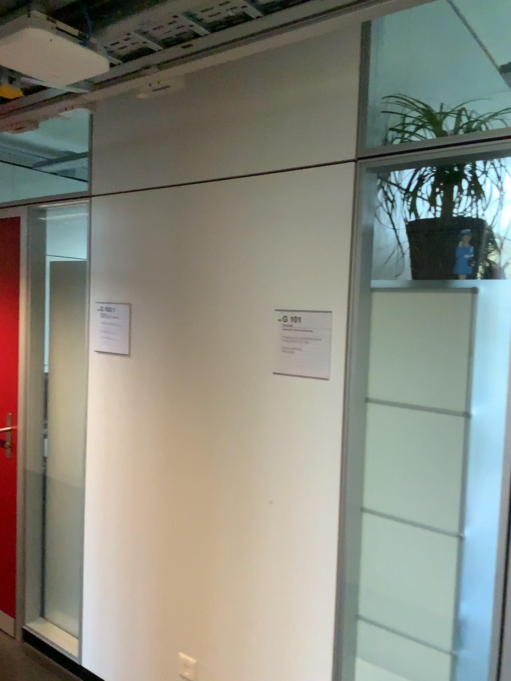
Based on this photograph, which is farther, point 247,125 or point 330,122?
point 247,125

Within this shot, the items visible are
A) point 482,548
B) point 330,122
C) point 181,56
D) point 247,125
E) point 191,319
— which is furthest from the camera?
point 191,319

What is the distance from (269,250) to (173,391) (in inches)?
26.4

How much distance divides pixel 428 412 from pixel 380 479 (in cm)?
27

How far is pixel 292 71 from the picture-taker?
5.89 ft

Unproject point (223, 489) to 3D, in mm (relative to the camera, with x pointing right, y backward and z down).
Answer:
(-110, -2004, 555)

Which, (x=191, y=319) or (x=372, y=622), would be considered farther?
(x=191, y=319)

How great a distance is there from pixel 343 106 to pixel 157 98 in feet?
2.62

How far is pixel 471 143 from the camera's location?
1.54m

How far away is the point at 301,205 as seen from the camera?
5.87ft

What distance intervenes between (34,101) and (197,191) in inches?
23.5

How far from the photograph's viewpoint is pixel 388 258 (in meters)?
1.93

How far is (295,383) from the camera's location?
5.96ft

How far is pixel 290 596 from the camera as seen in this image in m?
1.85

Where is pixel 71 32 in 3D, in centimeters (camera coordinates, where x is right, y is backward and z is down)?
(-42, -131, -70)

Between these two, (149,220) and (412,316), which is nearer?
(412,316)

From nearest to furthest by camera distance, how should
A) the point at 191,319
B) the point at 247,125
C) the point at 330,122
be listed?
the point at 330,122
the point at 247,125
the point at 191,319

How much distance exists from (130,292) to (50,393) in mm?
831

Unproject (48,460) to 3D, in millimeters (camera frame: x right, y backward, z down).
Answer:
(-1020, -2791, 628)

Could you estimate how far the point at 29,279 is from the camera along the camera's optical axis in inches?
108

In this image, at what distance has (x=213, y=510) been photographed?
2.04 m

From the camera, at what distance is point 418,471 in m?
1.70

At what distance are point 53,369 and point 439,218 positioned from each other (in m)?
1.91
